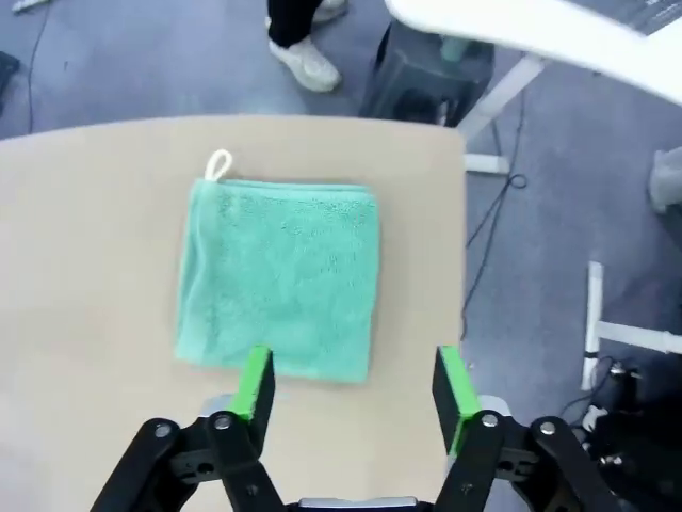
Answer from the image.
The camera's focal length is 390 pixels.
Q: Looking at this photo, what's the depth of the towel at pixel column 279, row 277? Round it.
A: 0.3 m
Q: If I'm looking through this camera, how far away is the spot at pixel column 238, row 54? Round it.
A: 1.2 m
Q: Figure out whether the spot at pixel column 233, row 38 or the spot at pixel column 383, row 159 is nearer the camera.
A: the spot at pixel column 383, row 159
Q: How far from the camera would you say the spot at pixel column 522, row 130 is? Round it.
A: 1.3 m
Q: Where along the depth axis is the spot at pixel column 504, row 308, counting from the camera? Round it.
A: 1.3 m
Q: What distance separates the spot at pixel column 383, row 159 from the spot at pixel column 326, row 234? Round it.
A: 0.1 m
Q: Give me the range from the camera to the spot at pixel column 277, row 53. Round it.
A: 1.2 m
Q: In this picture, how far from the camera is the spot at pixel column 326, row 234? Round it.
A: 0.3 m
